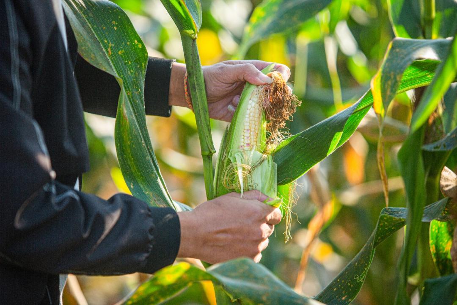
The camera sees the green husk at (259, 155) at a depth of forty-one inches.
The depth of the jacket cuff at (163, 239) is thirty-six inches.
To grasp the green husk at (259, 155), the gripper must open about three inches.
